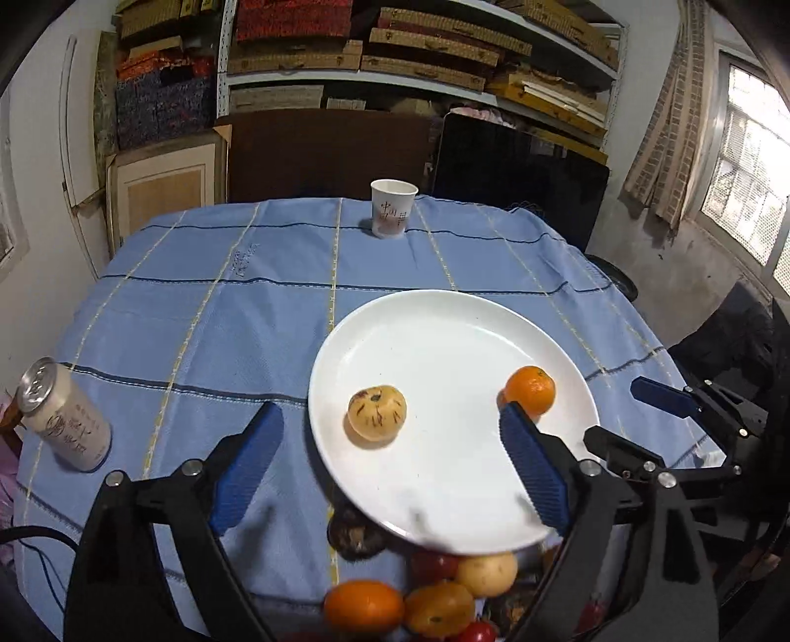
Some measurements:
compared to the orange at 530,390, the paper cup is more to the left in this shot.
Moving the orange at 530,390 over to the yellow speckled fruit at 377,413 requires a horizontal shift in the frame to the left.
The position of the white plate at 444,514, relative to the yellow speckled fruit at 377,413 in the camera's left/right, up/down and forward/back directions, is 0.046 m to the right, 0.074 m down and 0.016 m back.
